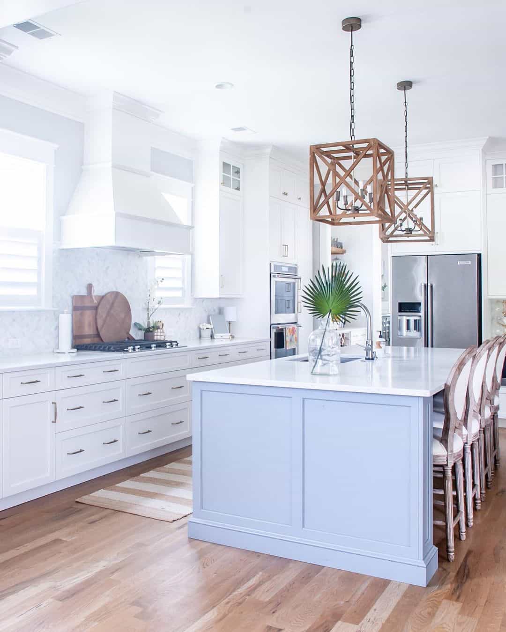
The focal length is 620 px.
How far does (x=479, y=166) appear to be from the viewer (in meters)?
6.50

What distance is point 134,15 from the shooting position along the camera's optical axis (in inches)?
137

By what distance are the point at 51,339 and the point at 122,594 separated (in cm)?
247

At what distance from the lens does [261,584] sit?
2748mm

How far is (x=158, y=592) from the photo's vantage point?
105 inches

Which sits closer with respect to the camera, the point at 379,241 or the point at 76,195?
the point at 76,195

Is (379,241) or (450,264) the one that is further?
(379,241)

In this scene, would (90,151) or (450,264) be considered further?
(450,264)

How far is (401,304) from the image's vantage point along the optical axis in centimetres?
677

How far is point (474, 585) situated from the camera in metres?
2.72

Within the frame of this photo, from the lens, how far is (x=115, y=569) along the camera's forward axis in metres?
2.90

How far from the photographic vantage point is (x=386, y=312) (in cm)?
1068

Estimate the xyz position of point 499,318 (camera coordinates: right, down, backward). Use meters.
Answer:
(2.77, 0.02, -6.95)

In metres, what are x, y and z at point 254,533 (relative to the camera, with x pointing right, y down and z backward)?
(0.01, 1.10, -3.14)

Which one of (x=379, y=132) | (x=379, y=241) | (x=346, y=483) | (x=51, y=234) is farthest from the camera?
(x=379, y=241)

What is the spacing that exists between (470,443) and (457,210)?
380cm

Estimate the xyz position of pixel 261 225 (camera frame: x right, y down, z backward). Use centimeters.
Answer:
(9, -96, -663)

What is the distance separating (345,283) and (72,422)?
2.12 meters

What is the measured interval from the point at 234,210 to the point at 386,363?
314 cm

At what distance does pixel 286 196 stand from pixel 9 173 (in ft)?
10.9

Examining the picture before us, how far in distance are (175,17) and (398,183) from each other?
2.08 m

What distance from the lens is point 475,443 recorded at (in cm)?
370

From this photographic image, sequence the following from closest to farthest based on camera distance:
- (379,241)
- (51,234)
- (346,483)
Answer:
(346,483) < (51,234) < (379,241)
